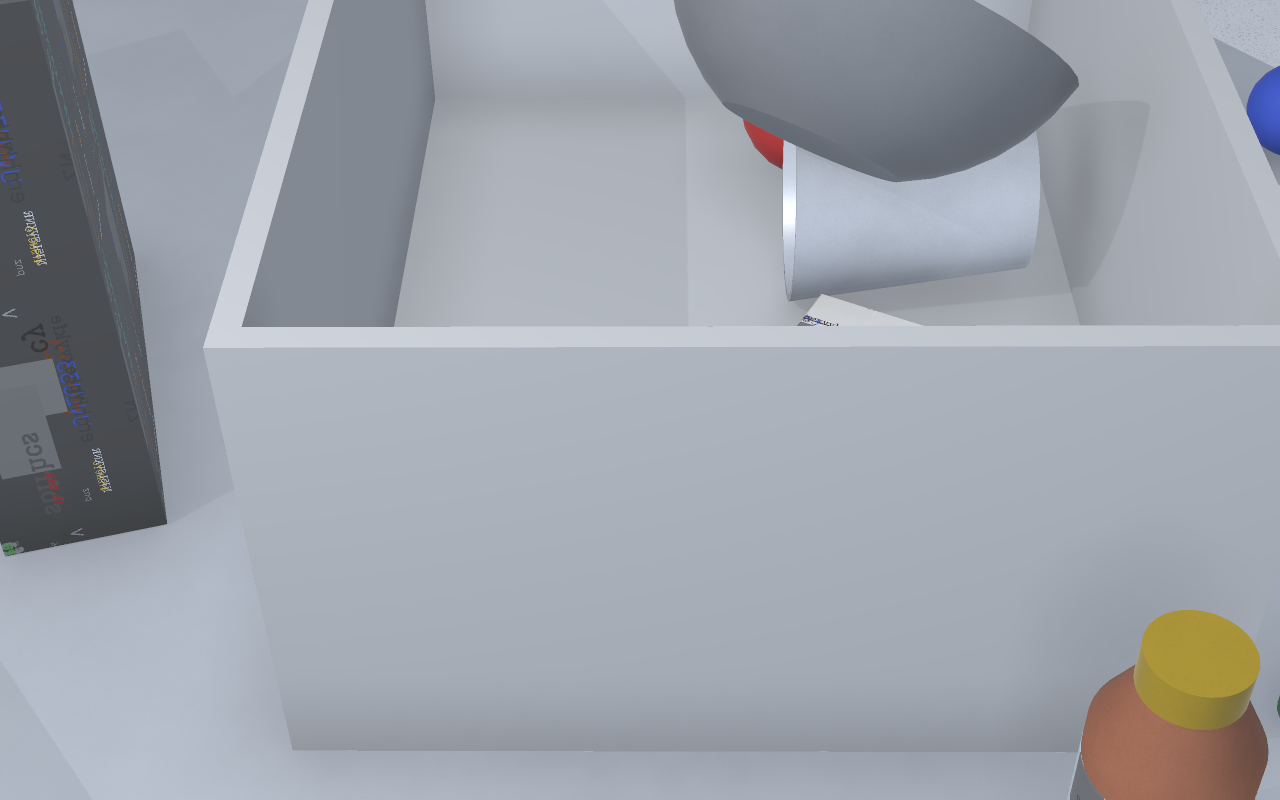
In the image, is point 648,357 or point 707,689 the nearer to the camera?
point 648,357

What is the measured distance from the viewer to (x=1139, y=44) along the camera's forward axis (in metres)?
0.649

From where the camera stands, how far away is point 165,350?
743mm

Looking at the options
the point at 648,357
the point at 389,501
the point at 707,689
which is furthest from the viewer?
the point at 707,689

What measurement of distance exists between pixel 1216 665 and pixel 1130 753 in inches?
1.32

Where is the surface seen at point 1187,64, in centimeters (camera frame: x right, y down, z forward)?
(17.8, -10.9, 58.8)

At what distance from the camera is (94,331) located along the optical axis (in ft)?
1.979

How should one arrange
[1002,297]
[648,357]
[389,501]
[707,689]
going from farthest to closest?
[1002,297] > [707,689] > [389,501] > [648,357]

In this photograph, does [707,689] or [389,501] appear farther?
[707,689]

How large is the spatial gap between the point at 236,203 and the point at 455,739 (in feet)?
1.095

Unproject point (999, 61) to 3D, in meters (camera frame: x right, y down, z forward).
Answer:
(0.116, -0.109, 0.584)

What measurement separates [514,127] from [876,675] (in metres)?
0.393

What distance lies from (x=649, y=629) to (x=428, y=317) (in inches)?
9.73

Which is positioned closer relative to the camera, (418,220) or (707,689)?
(707,689)

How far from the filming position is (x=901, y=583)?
1.747 feet

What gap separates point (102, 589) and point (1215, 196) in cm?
40.0

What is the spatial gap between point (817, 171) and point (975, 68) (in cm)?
12.1

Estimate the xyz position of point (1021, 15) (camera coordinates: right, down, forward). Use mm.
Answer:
(179, -180, 846)

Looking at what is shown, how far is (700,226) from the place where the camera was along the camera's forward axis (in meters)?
0.798

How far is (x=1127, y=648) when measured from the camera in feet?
1.805

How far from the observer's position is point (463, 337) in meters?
0.478

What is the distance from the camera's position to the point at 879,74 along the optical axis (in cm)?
58.3

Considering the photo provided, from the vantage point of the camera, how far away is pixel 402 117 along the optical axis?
773 millimetres
